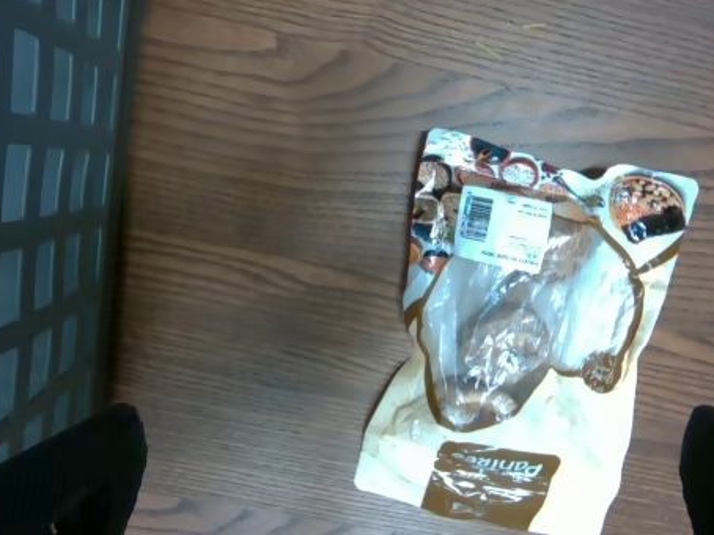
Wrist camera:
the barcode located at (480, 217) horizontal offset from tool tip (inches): 1.6 to the right
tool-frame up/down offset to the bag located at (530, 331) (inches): 3.8 down
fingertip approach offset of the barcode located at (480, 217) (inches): 7.5
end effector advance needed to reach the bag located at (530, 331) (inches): 6.8
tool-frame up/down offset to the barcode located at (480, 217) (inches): 1.3 down
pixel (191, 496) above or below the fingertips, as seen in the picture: below
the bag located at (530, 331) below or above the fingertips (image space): above
